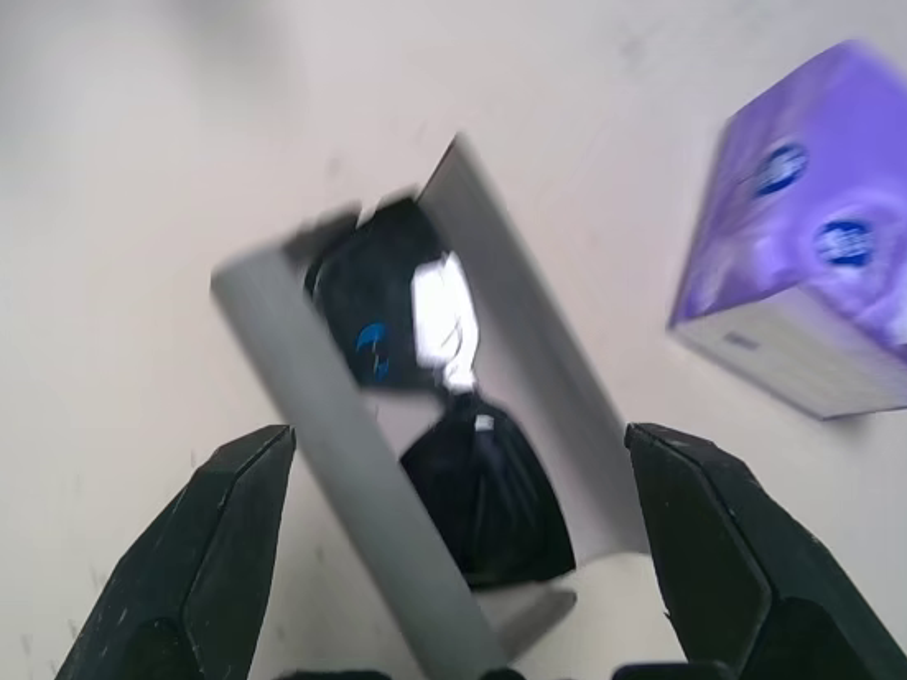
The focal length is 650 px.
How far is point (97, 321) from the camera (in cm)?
19.9
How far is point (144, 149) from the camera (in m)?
0.214
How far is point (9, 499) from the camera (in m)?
0.182
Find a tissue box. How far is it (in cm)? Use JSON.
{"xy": [805, 284], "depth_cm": 22.4}
